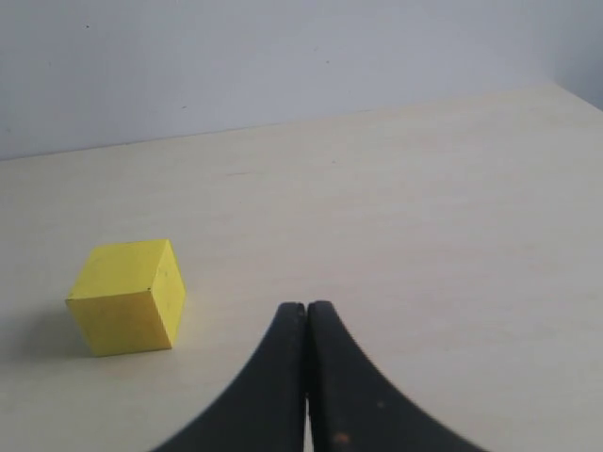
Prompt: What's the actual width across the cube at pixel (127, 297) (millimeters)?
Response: 86 millimeters.

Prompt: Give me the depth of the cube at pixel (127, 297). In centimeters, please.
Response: 30.7 centimeters.

